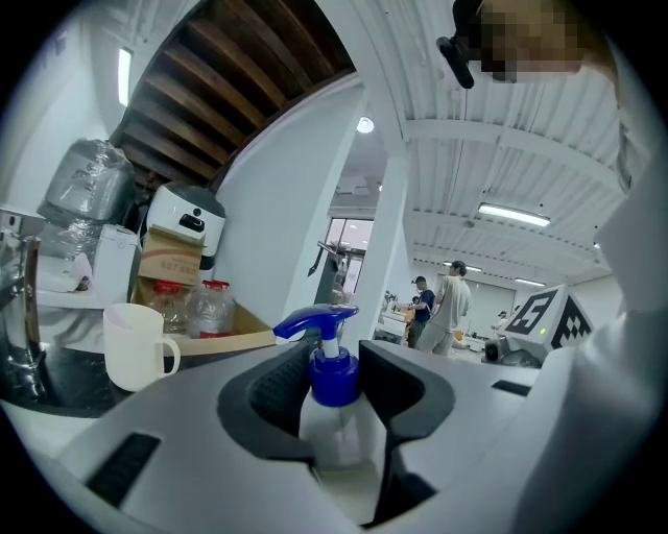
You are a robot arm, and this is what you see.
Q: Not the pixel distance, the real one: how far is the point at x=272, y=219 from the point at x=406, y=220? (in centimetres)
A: 306.5 centimetres
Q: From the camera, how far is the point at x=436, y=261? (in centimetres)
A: 412.3 centimetres
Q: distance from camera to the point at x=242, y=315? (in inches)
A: 31.3 inches
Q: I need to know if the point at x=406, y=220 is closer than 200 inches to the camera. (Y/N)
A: Y
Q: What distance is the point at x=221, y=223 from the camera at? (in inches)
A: 38.8 inches
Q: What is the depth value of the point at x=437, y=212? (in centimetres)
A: 267.4 centimetres
